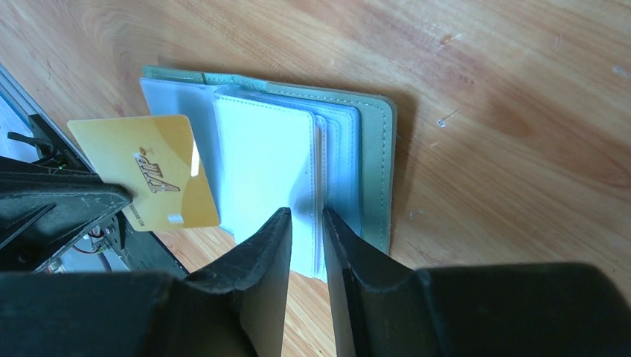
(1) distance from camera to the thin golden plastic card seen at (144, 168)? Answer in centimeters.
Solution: 16.8 centimeters
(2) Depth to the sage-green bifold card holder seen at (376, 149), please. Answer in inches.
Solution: 4.8 inches
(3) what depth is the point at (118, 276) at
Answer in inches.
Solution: 1.3 inches
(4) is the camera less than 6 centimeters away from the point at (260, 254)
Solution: no
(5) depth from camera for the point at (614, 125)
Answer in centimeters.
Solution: 8.2 centimeters
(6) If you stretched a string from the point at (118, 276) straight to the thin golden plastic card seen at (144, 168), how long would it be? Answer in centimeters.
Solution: 15.0 centimeters
